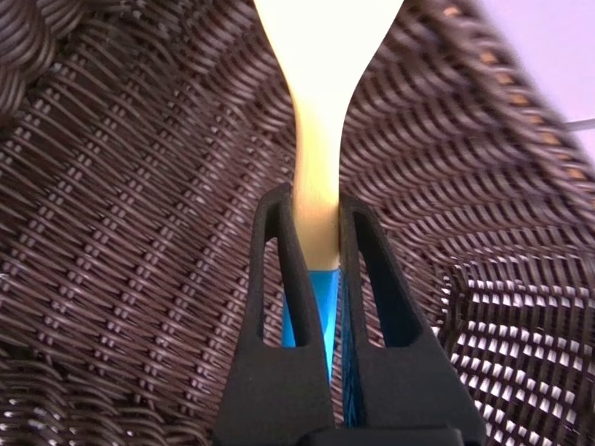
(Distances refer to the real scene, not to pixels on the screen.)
1. Tell me the distance between the point at (570, 186) and the point at (594, 328).
3.4 inches
2. What is the distance between the point at (485, 285) and the point at (132, 93), measured point to point?
8.1 inches
3. From this vantage point, how far off is the point at (498, 55)?
6.0 inches
4. Measured from the camera, is the point at (594, 328) farther than the point at (132, 93)? True or false?
true
